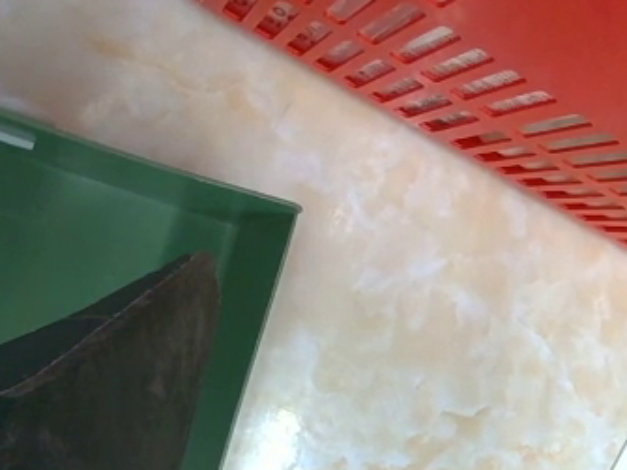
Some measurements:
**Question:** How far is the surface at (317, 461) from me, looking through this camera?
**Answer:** Roughly 323 millimetres.

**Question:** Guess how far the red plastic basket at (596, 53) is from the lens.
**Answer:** Roughly 205 millimetres.

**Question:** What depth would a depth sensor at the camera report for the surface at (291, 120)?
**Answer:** Roughly 327 millimetres.

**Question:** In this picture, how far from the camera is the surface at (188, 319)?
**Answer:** Roughly 140 millimetres.

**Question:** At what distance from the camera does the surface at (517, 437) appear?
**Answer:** Roughly 365 millimetres.

